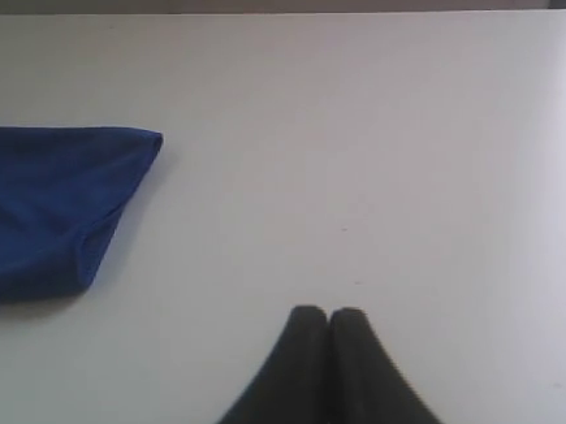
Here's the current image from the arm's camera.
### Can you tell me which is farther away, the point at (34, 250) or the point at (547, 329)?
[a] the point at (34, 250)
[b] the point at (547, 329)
[a] the point at (34, 250)

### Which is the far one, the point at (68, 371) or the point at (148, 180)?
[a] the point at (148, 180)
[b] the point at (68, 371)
[a] the point at (148, 180)

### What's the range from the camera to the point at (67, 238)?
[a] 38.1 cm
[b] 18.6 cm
[a] 38.1 cm

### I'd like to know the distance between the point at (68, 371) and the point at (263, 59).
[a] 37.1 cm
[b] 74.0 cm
[a] 37.1 cm

